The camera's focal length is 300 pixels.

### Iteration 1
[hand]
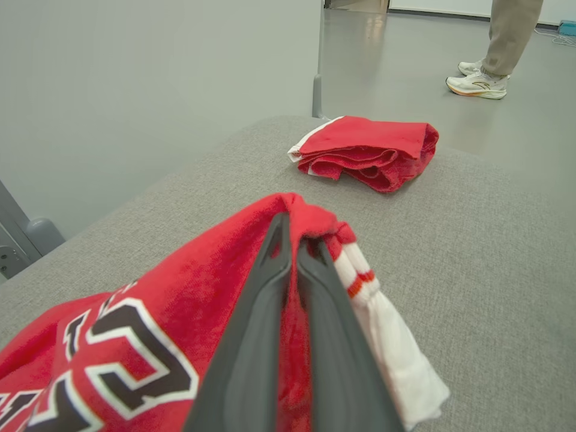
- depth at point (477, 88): 189.5 cm

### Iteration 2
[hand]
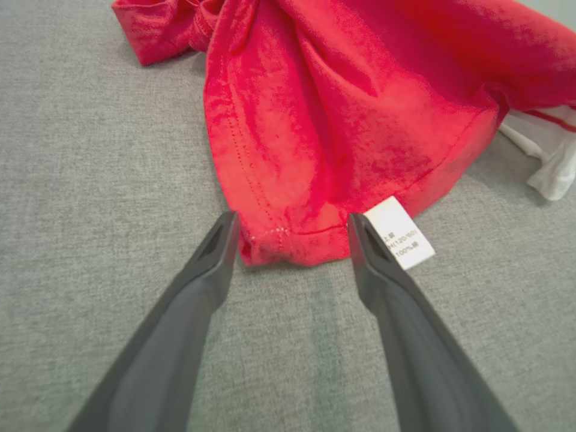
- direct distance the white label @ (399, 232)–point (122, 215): 11.8 cm
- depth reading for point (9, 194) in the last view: 11.2 cm
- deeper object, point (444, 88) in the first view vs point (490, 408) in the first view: Point (444, 88) in the first view
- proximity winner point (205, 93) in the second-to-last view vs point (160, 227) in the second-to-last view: Point (160, 227) in the second-to-last view
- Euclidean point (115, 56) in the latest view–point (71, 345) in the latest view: 16.7 cm
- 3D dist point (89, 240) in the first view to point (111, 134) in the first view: 35.0 cm
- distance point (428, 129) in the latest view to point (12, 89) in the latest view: 21.5 cm
